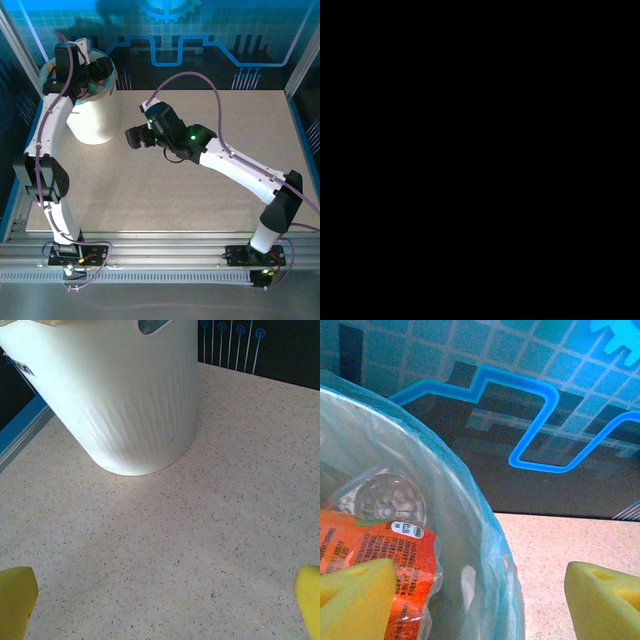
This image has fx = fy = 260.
Let me know the depth of the bag located at (462, 513). Measure in meters. Number only.

0.161

Is the point at (430, 465) more remote from the camera than the point at (524, 367)?

no

depth check: the point at (636, 493) beyond the point at (522, 478)?

yes

please estimate depth for the point at (465, 404)
Measure in meters. Number only.

0.313

Give me the depth of the point at (527, 561). Measure in meters. Number only.

0.503

The bag located at (462, 513) and the point at (430, 465): distance (meters)? Number only.

0.036

